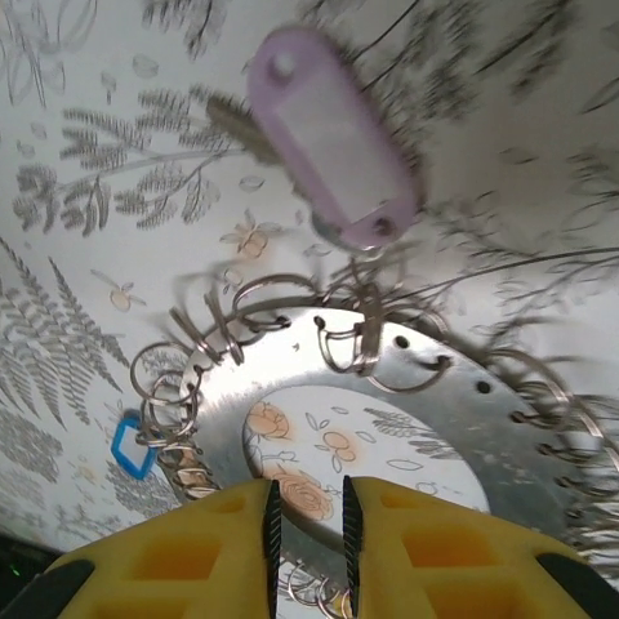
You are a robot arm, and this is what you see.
> What would a ruler say the purple tag is, lengthwise? In inches, please.
2.0
